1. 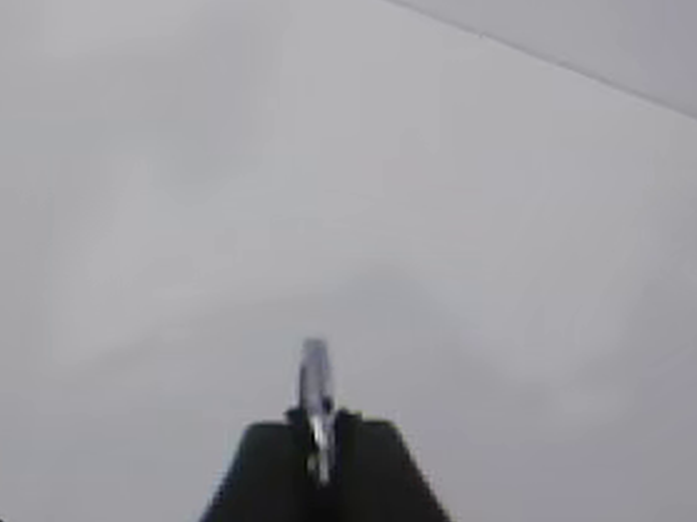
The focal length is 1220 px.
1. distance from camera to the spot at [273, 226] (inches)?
By my estimate, the spot at [273, 226] is 17.6 in from the camera.
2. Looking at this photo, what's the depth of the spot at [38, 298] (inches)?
The scene depth at the spot at [38, 298] is 17.0 in.
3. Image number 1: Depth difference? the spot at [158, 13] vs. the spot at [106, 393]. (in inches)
The camera's distance to the spot at [158, 13] is greater than its distance to the spot at [106, 393] by 5.6 in.
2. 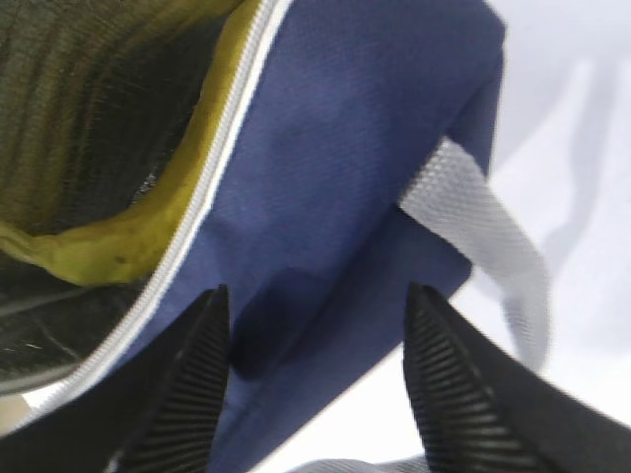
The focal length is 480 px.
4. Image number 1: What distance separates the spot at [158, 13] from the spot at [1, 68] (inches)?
A straight line from the spot at [158, 13] to the spot at [1, 68] would be 2.9 in long.
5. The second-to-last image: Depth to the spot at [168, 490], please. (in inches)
The z-distance from the camera to the spot at [168, 490] is 14.6 in.
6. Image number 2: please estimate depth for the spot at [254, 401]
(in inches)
The spot at [254, 401] lies at roughly 5.5 in from the camera.
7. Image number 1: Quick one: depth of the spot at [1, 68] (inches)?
The estimated depth of the spot at [1, 68] from the camera is 20.9 in.
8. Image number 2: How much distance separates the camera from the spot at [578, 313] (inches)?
The spot at [578, 313] is at a depth of 9.8 in.
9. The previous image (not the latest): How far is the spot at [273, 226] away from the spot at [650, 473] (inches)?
The spot at [273, 226] and the spot at [650, 473] are 6.4 in apart.
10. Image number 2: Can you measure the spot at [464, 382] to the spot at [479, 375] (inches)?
The segment joining the spot at [464, 382] and the spot at [479, 375] has a length of 0.1 in.
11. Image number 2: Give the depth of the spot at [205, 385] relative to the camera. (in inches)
The camera is separated from the spot at [205, 385] by 3.9 in.
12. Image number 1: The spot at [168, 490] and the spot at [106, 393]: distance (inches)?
The straight-line distance between the spot at [168, 490] and the spot at [106, 393] is 1.8 in.
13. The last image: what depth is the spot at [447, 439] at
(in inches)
Seen from the camera, the spot at [447, 439] lies at a depth of 3.5 in.
